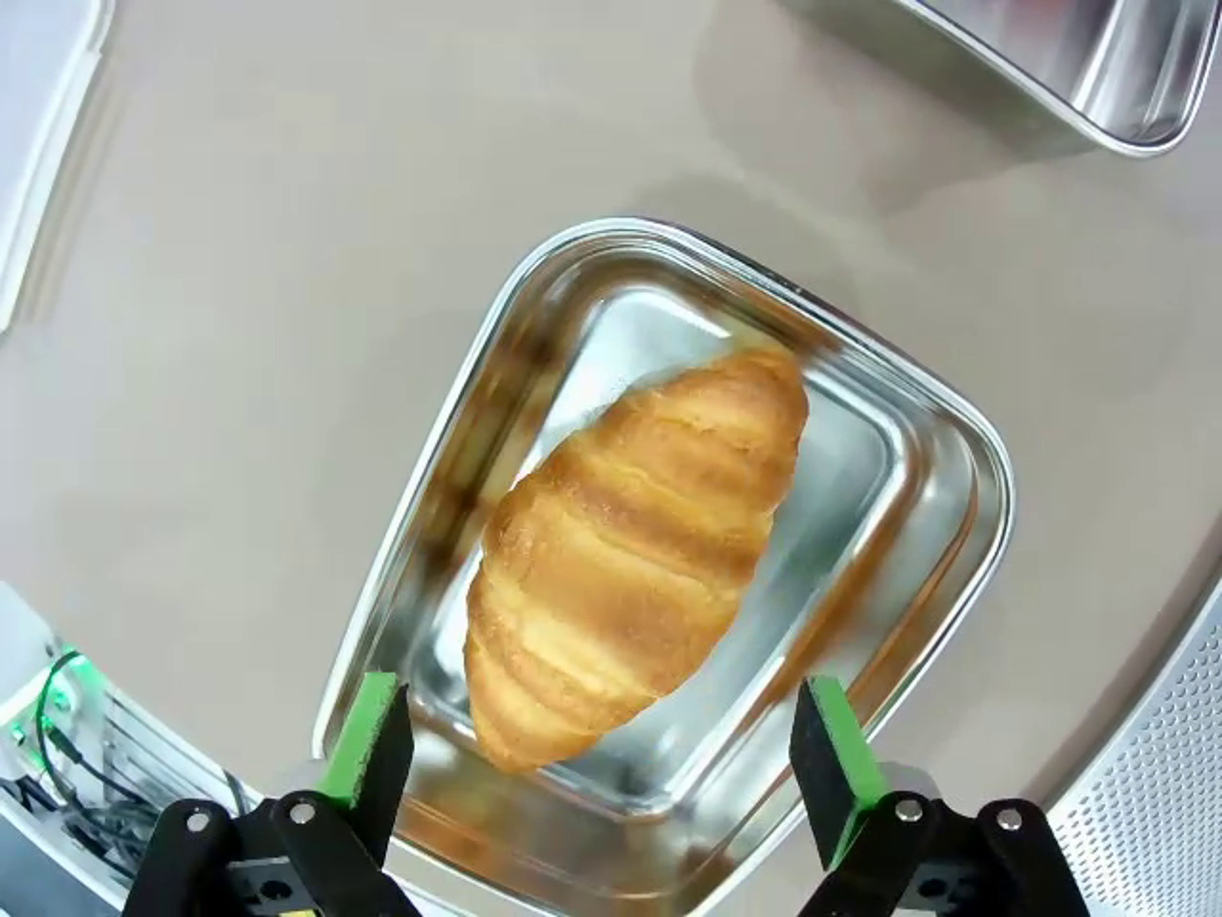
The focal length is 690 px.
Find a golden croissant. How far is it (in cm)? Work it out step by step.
Pixel: (629, 545)
Edges: (547, 457), (716, 641)
Apparent size = √((716 − 547)² + (641 − 457)²) = 250 px
Physical size ≈ 6.5 cm
Depth = focal length × physical size ÷ apparent size = 690 × 6.5 ÷ 250 = 17.9 cm
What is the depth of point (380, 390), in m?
0.206
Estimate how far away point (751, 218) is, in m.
0.181
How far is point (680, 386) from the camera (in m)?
0.172
